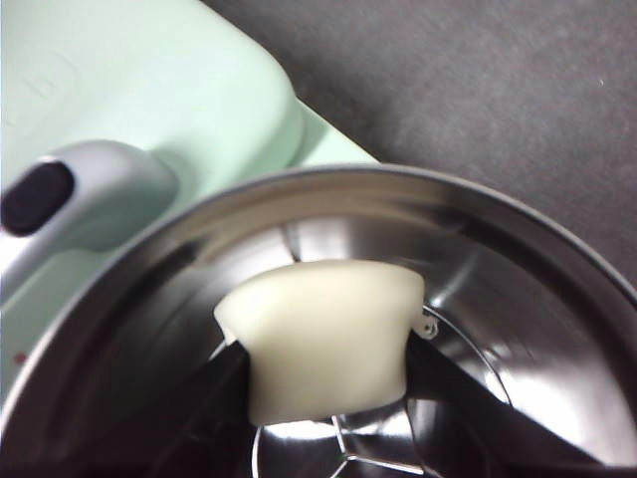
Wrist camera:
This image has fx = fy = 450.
- the small steamer vert. offset from the gripper's centerline, wrist cam: 2.0 centimeters up.
- the smooth white bun vertical misalignment, end effector frame: 1.6 centimeters up.
- the small steamer side relative to gripper (left/right): Right.
